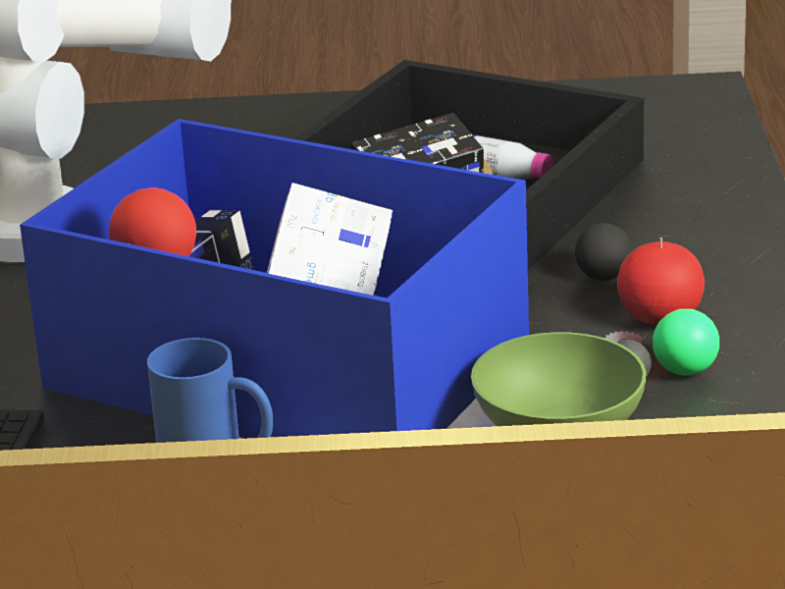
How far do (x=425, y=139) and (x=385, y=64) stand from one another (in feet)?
6.973

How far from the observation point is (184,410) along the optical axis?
1.878 metres

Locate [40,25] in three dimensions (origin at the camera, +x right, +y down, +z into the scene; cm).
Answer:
(-35.2, -26.9, 222.2)

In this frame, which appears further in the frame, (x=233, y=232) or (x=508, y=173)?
(x=508, y=173)

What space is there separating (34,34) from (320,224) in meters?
0.398

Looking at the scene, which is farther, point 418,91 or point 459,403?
point 418,91

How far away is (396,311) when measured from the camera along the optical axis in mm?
1846

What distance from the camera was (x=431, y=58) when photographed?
4.421m

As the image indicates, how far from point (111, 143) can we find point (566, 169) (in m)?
0.591

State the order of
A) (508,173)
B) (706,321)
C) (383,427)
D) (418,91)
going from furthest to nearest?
(418,91)
(508,173)
(706,321)
(383,427)

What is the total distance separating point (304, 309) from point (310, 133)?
0.546m

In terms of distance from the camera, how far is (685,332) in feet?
6.589

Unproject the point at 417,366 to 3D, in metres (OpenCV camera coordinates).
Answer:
(0.021, 0.062, 1.901)

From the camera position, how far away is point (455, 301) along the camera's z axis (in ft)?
6.383

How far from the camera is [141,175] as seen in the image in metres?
2.149

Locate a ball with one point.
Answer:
[601, 250]

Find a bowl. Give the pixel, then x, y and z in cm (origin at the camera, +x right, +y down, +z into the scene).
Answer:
[557,380], at (15.0, 7.8, 201.3)

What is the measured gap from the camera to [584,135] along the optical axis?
247.6 centimetres

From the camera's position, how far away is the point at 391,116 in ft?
8.323
